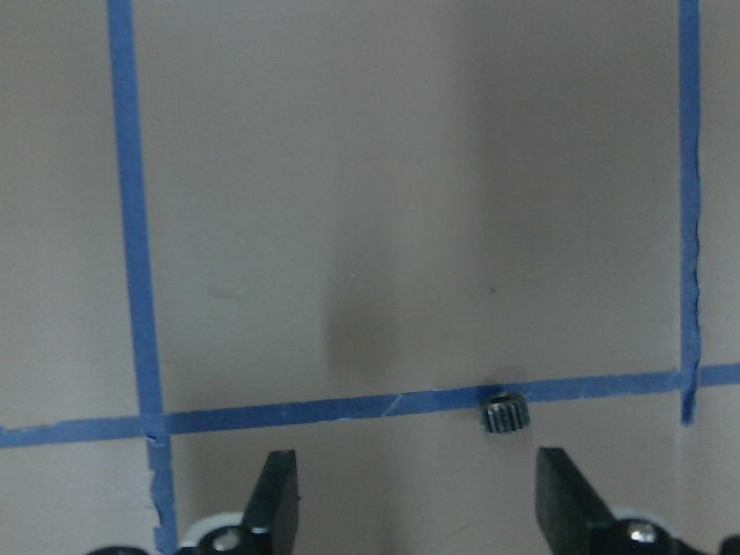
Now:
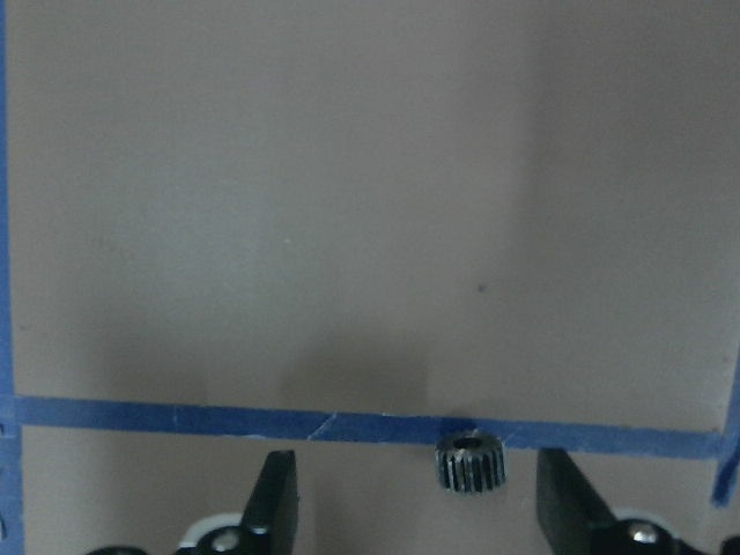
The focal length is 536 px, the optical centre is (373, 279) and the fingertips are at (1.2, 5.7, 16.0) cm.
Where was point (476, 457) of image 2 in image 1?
[509, 406]
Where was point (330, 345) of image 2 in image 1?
[389, 344]
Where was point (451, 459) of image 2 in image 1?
[491, 410]
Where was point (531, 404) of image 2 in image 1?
[540, 367]
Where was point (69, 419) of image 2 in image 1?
[206, 425]
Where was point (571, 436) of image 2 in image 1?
[572, 387]
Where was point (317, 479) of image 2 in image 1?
[390, 444]
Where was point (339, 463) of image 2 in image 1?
[407, 431]
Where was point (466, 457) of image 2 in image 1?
[502, 407]
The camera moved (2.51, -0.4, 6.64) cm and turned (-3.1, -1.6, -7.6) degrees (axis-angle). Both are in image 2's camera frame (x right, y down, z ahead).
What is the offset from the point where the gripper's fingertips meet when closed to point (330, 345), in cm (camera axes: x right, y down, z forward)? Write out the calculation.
Same point in image 1: (389, 344)
Lens distortion: small
Corrected for the turn = (389, 344) rotated by (3.1, 1.6, 7.6) degrees = (397, 317)
Parallax in x = 397 − 330 = 67 px
Pixels from centre = 397 − 373 = 24 px
Depth = (focal length × move right − pixels from centre × move ahead) ÷ parallax = (536 × 2.51 − 24 × 6.64) ÷ 67 = (1345.36 − 159.36) ÷ 67 = 1186 ÷ 67 = 17.7 cm
Right of the camera = (x − centre x) × depth ÷ focal length = (330 − 373) × 17.7 ÷ 536 = -1.4 cm
Down from the camera = (y − centre y) × depth ÷ focal length = (345 − 279) × 17.7 ÷ 536 = 2.2 cm
Offset = (right, down, depth) − fingertips = (-1.4, 2.2, 17.7) − (1.2, 5.7, 16.0) = (-2.6, -3.5, 1.7) cm
Between the fingers? no
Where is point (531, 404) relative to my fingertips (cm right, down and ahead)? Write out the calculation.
Same point in image 1: (540, 367)
Lens distortion: small
Corrected for the turn = (540, 367) rotated by (3.1, 1.6, 7.6) degrees = (544, 360)
Parallax in y = 360 − 404 = -44 px
Pixels from centre = 360 − 279 = 81 px
Depth = (focal length × move down − pixels from centre × move ahead) ÷ parallax = (536 × (-0.4) − 81 × 6.64) ÷ (-44) = (-214.4 − 537.84) ÷ (-44) = -752.24 ÷ (-44) = 17.1 cm
Right of the camera = (x − centre x) × depth ÷ focal length = (531 − 373) × 17.1 ÷ 536 = 5.0 cm
Down from the camera = (y − centre y) × depth ÷ focal length = (404 − 279) × 17.1 ÷ 536 = 4.0 cm
Offset = (right, down, depth) − fingertips = (5.0, 4.0, 17.1) − (1.2, 5.7, 16.0) = (3.8, -1.7, 1.1) cm
Between the fingers? maybe
